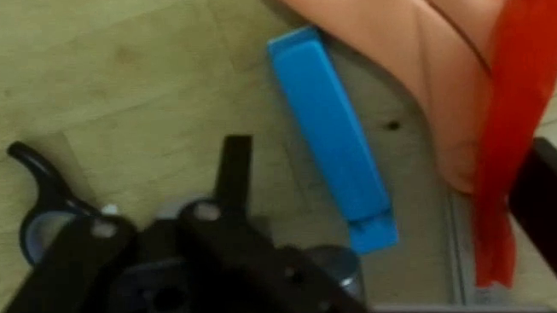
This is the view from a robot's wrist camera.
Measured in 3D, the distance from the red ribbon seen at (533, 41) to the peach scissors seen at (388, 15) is thirty-four millimetres.
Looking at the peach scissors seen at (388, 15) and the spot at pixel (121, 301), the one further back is the peach scissors seen at (388, 15).
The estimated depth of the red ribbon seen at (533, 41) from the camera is one hundred forty-six millimetres.
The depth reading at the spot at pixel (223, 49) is one hundred sixty-seven millimetres.
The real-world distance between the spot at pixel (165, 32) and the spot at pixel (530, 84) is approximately ninety-three millimetres.
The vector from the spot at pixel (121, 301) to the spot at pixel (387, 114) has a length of ninety millimetres.
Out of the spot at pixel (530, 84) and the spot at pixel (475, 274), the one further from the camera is the spot at pixel (475, 274).
